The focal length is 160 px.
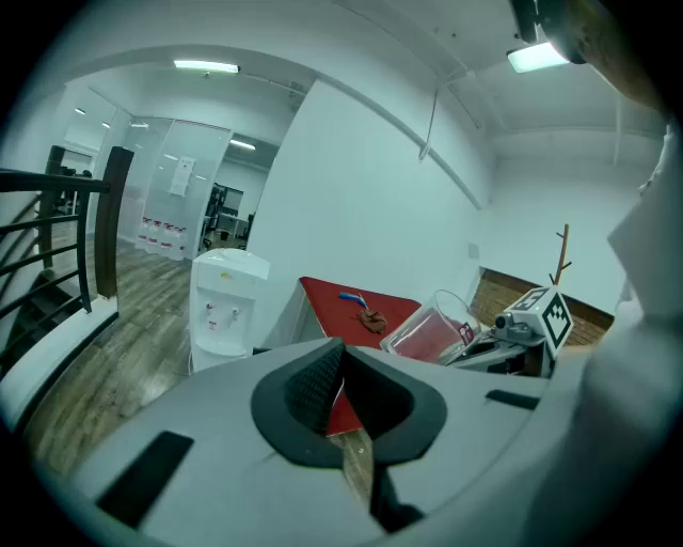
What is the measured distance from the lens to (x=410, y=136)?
1.070m

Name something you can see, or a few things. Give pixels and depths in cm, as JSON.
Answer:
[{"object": "cup", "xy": [431, 330], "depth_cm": 14.9}, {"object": "dispenser", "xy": [223, 303], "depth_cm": 56.5}]

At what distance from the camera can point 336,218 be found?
1060 mm

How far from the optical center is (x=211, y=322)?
0.579 m

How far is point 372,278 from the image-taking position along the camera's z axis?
1.299m

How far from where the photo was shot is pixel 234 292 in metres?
0.556

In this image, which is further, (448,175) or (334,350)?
(448,175)

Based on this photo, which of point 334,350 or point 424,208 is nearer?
point 334,350

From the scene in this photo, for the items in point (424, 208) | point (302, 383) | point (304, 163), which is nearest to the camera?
point (302, 383)

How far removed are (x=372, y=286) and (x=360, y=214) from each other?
0.591m

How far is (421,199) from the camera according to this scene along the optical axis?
127.3 centimetres

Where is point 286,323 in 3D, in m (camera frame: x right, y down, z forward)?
(-0.416, 0.386, 1.133)

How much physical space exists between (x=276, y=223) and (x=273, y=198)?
0.521 ft

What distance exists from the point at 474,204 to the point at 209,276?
102.31 inches

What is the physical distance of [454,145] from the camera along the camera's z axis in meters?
1.223

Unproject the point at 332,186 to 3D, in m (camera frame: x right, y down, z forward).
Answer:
(-0.066, -0.560, 0.989)

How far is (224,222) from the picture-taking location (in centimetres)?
402.8

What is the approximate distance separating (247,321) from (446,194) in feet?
6.344
